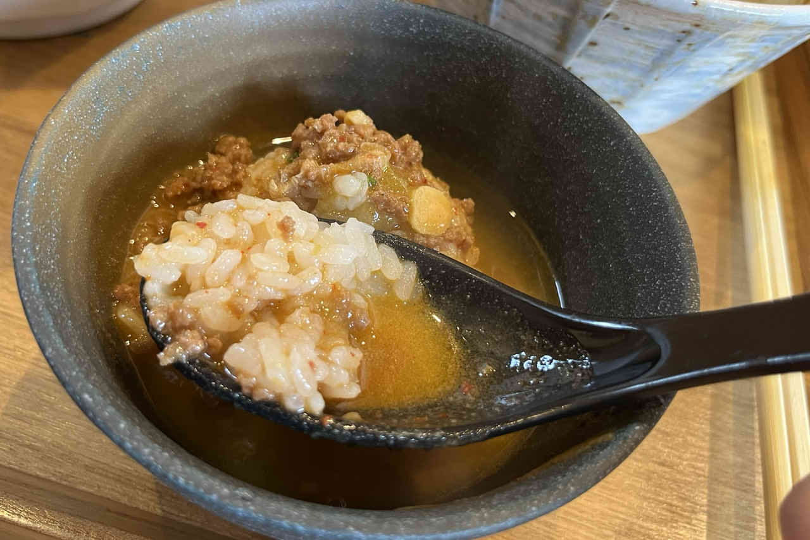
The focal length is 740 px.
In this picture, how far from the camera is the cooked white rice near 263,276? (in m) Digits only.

0.111

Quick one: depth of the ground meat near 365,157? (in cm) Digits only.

13.8

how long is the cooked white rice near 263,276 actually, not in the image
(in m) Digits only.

0.042

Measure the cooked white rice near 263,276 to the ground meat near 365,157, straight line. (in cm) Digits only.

3.7

